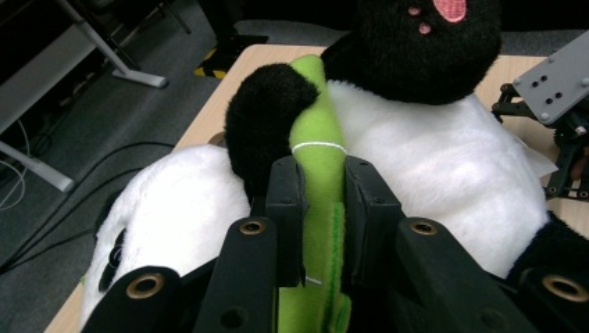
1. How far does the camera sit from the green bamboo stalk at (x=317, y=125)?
122 mm
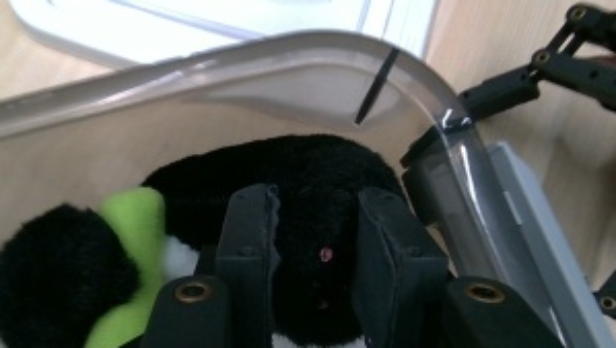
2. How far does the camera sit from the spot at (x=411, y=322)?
78 mm
